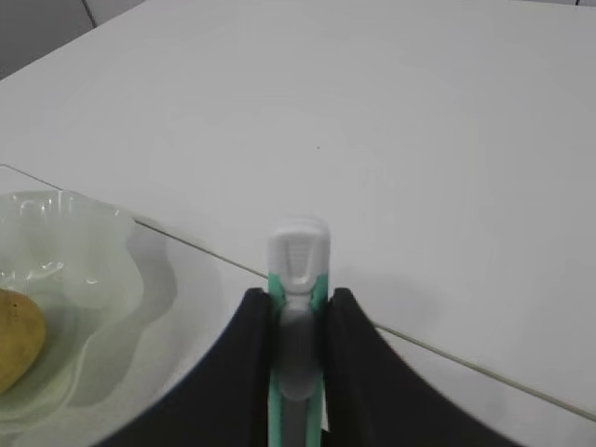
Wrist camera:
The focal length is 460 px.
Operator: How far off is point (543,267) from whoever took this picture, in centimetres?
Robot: Its depth is about 32.7 centimetres.
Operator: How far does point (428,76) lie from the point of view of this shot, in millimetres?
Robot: About 537 millimetres.
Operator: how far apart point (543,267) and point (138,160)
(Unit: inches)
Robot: Just about 15.5 inches.
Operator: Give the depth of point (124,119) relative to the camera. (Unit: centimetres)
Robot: Roughly 56.1 centimetres from the viewpoint.
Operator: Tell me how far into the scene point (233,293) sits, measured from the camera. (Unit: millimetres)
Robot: The camera is 347 millimetres from point (233,293).
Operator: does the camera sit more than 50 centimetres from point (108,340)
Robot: no
